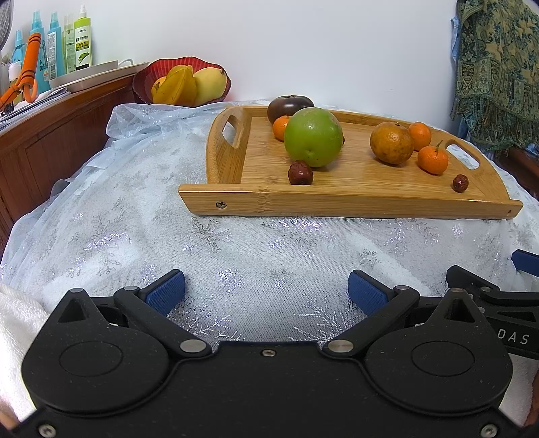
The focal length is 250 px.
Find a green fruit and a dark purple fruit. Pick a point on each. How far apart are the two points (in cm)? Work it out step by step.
Green fruit: pixel (313, 132), depth ≈ 21.5 cm
Dark purple fruit: pixel (300, 172), depth ≈ 20.2 cm
Offset in the image plane ≈ 4.1 cm
Depth offset = 21.5 - 20.2 = 1.3 cm
Straight-line distance = sqrt(offset in the image plane^2 + depth offset^2) = sqrt(4.1^2 + 1.3^2) = 4.3 cm
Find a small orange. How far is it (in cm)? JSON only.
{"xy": [421, 135], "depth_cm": 29.5}
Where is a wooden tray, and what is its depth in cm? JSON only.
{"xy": [248, 172], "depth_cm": 23.7}
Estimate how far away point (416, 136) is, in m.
0.299
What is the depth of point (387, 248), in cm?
17.7
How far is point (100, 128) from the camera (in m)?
0.366
